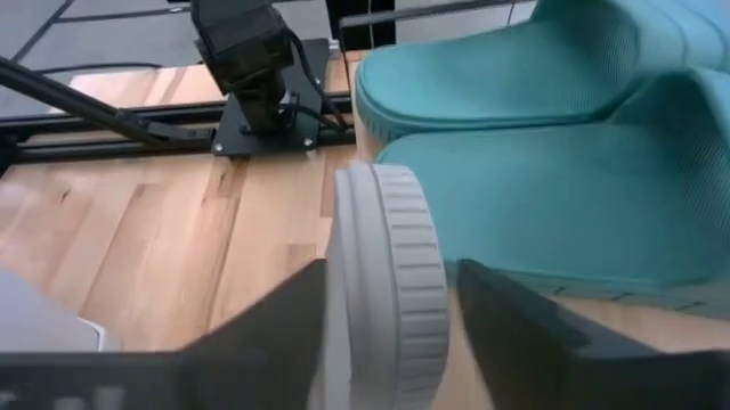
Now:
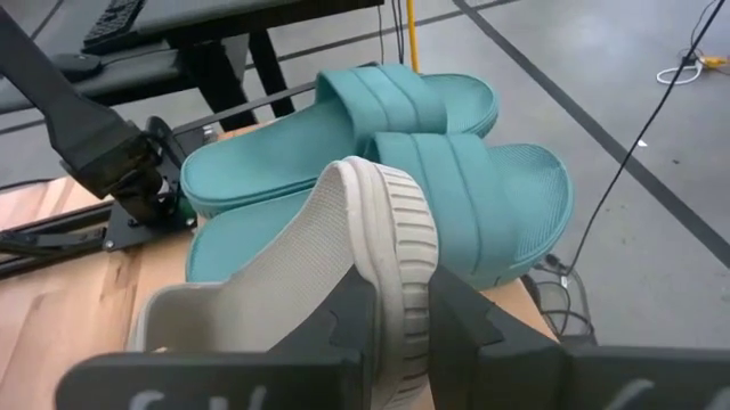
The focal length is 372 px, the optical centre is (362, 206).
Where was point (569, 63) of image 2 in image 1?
hidden
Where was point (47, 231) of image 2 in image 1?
[158, 119]
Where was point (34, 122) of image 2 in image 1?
[130, 13]
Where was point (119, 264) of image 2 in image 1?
[223, 171]
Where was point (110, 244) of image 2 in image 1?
[219, 147]
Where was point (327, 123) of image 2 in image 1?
[552, 49]
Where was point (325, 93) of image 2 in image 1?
[553, 8]
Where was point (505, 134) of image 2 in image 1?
hidden
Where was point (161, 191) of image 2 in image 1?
[282, 102]
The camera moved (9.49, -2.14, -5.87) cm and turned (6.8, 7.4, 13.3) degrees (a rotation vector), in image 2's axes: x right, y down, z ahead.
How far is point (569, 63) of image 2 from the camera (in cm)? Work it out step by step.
Match in image 1: hidden, so can't triangulate
Depth by eye ≈ 202.8 cm
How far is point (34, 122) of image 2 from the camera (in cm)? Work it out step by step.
Match in image 1: (130, 13)
Lens distortion: small
Corrected for the turn = (130, 13) rotated by (-6.8, -7.4, -13.3) degrees = (34, 115)
Shift in y = 115 − 122 = -7 px, too small to triangulate
Depth by eye ≈ 255.7 cm
